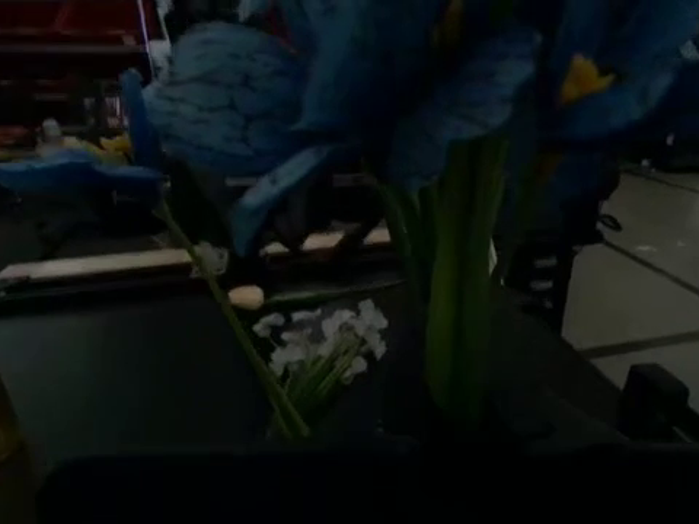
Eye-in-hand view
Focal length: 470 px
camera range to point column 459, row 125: 7.2 centimetres.
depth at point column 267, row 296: 70.7 centimetres.
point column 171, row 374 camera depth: 54.3 centimetres.
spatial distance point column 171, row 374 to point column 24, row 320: 28.5 centimetres.
